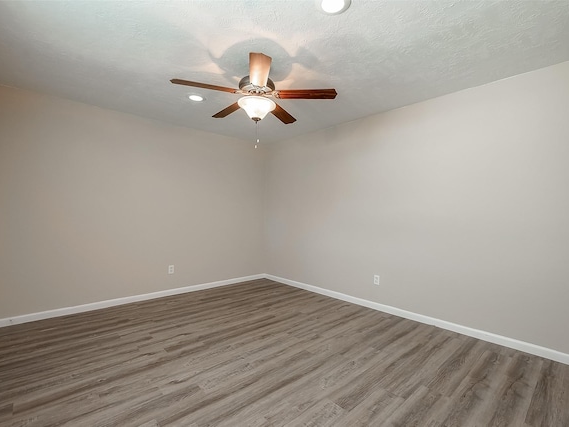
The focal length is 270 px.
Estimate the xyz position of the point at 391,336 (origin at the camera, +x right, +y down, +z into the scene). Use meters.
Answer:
(1.11, 1.28, 2.74)

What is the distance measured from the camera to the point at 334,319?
3.19 metres

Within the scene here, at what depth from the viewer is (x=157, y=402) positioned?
177 cm

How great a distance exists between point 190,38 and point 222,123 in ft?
6.39

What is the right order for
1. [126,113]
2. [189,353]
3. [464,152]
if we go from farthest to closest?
[126,113]
[464,152]
[189,353]

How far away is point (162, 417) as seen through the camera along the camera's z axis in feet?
5.36

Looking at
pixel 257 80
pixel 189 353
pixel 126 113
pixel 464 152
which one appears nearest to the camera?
pixel 257 80

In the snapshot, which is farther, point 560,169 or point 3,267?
point 3,267

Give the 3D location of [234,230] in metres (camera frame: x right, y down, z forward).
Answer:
(-0.89, 0.31, 4.84)

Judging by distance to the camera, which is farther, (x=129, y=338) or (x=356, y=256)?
(x=356, y=256)

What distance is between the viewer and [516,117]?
8.19ft

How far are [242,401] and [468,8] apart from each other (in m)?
2.95

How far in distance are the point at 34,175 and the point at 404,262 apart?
443cm

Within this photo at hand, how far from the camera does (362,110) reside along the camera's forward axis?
11.2 ft

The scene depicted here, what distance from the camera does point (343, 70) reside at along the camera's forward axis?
7.99 feet

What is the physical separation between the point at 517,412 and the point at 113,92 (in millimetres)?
4495

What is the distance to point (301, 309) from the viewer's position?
11.5 ft

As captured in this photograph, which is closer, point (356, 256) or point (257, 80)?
point (257, 80)

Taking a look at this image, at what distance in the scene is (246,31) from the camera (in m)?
1.95

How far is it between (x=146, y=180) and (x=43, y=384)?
2.55 meters

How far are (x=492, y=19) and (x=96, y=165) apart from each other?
4.21 m

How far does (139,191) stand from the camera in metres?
3.80

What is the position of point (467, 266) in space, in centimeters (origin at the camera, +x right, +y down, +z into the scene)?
(195, 56, 279)
